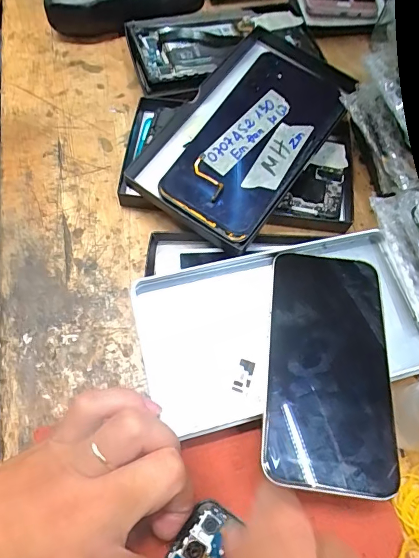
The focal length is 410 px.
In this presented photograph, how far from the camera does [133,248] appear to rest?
0.306 metres

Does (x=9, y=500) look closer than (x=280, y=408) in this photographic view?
Yes

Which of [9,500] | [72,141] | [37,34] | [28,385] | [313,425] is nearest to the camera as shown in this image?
[9,500]

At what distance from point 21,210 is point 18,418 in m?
0.152

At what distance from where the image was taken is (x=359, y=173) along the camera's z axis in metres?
0.338

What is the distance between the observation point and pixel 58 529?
0.590 ft

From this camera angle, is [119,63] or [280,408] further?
[119,63]

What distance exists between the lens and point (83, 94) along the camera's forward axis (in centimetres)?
35.6

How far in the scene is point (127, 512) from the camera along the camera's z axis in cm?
18.7

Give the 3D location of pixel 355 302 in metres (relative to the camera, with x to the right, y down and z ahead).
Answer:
(0.091, 0.014, 0.257)

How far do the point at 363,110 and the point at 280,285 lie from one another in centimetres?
14.0

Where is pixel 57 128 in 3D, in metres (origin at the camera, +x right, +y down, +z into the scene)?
(-0.127, -0.125, 0.343)

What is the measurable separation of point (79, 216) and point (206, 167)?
0.341 feet

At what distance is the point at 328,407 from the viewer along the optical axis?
0.225 meters

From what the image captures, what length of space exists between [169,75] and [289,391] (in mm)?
266

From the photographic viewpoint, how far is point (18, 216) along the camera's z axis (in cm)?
31.1

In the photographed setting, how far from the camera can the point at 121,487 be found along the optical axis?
18.9cm

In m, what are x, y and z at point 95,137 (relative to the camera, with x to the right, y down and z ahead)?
(-0.094, -0.118, 0.342)

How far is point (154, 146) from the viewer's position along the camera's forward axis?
0.306m

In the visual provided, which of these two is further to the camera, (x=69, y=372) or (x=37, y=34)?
(x=37, y=34)

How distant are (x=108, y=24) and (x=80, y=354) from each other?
283mm

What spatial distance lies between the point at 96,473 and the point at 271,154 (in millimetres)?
233

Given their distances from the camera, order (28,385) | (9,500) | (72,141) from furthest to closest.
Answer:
(72,141) → (28,385) → (9,500)
